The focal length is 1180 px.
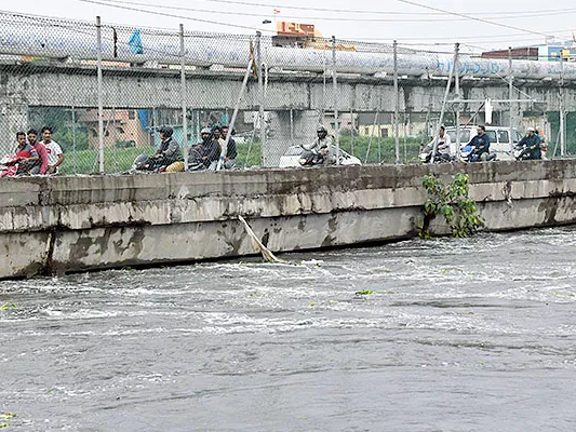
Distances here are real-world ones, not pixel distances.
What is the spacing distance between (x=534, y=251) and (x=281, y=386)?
12.6 m

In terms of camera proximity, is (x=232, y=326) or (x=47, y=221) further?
(x=47, y=221)

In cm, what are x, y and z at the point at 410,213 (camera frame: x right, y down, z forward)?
(240, -5, 2324)

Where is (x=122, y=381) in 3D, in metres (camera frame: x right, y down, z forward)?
(-1.47, 1.47, 10.45)

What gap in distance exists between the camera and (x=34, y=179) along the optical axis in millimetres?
17224

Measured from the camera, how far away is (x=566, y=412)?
30.1 ft

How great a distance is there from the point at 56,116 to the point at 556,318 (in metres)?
11.5

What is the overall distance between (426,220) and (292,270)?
209 inches

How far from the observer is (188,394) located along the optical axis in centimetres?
992

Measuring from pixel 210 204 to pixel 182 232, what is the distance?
0.66 metres

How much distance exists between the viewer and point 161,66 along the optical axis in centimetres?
3756

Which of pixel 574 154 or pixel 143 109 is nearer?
pixel 143 109

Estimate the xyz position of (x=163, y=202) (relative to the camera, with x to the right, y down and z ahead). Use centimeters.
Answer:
(-198, -22, 1878)

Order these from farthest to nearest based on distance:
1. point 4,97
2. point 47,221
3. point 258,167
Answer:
point 4,97 > point 258,167 > point 47,221

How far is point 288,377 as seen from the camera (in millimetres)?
10509

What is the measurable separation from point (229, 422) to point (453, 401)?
1.86 metres

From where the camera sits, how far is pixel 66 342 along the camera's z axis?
12448 millimetres

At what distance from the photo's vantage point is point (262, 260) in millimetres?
20277

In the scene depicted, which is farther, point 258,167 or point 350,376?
point 258,167

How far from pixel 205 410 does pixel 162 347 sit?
9.40 ft

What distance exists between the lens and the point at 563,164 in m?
26.5

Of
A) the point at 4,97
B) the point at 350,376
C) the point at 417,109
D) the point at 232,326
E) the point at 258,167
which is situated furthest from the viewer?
the point at 417,109

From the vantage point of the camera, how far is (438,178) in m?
23.5
